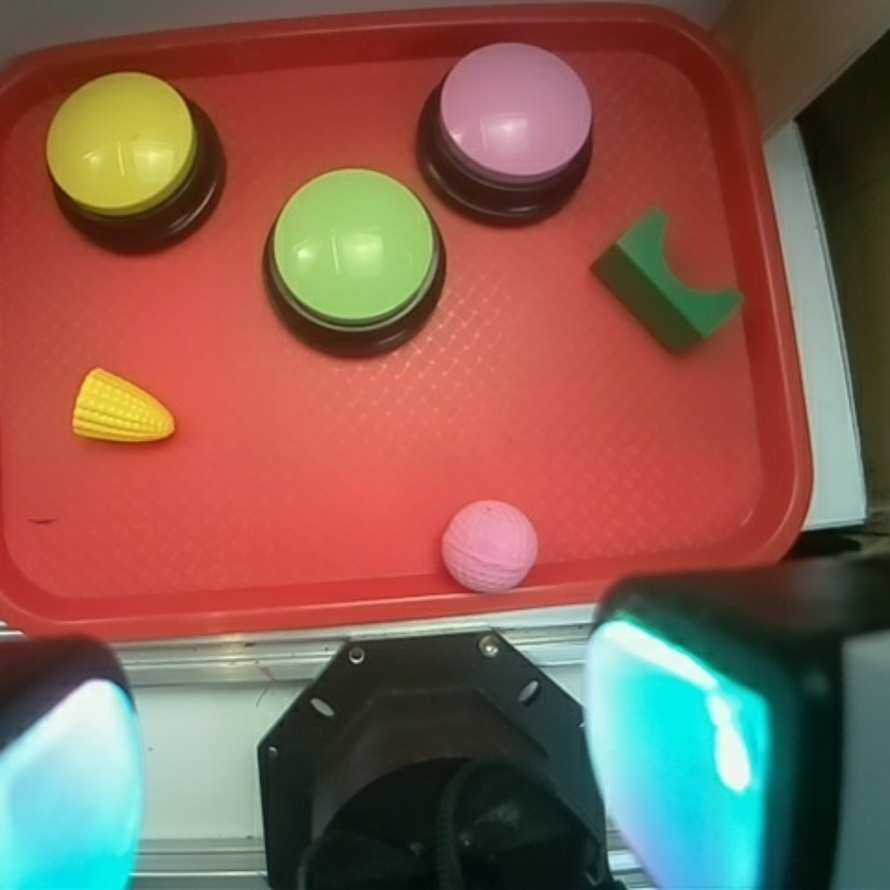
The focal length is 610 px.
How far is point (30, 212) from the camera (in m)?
0.323
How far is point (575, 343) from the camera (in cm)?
31.9
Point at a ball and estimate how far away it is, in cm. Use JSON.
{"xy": [488, 546], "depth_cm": 28.4}
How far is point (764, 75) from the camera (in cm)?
32.0
